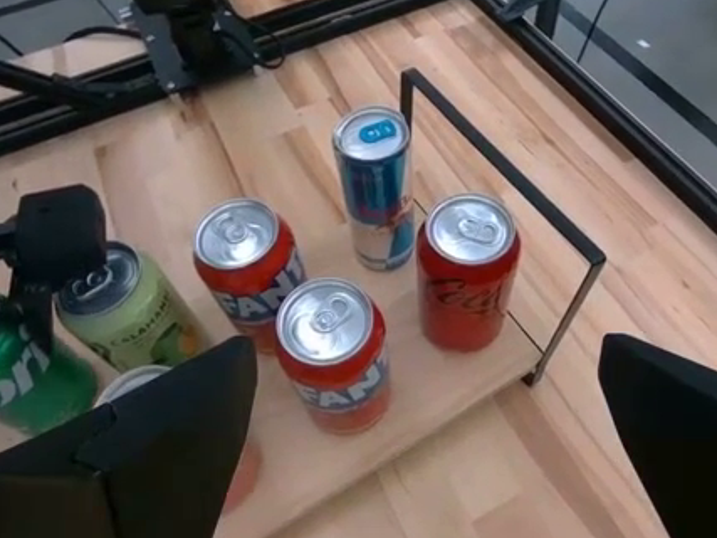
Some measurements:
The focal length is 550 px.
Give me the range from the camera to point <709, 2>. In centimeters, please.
Its depth is about 205.8 cm.
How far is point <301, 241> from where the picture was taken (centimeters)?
Somewhere near 54.4 cm.
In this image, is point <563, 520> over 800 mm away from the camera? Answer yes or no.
no
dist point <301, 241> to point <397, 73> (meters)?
It's about 0.275 m.
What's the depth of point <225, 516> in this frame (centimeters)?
It's about 37.3 cm away.
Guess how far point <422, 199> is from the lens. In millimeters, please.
That's 561 mm.
